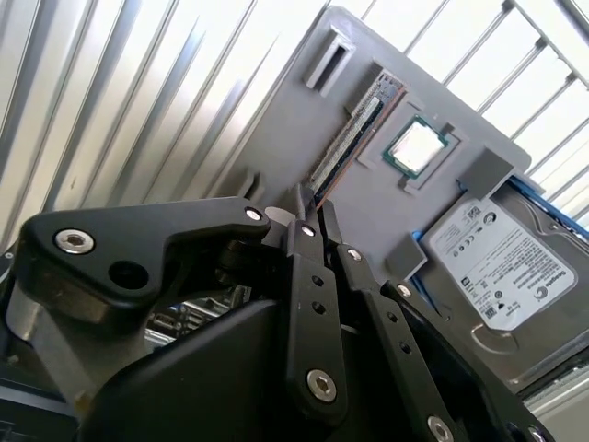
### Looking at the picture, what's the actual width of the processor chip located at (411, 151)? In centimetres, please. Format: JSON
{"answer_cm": 3.6}

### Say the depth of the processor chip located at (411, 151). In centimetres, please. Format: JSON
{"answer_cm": 26.8}

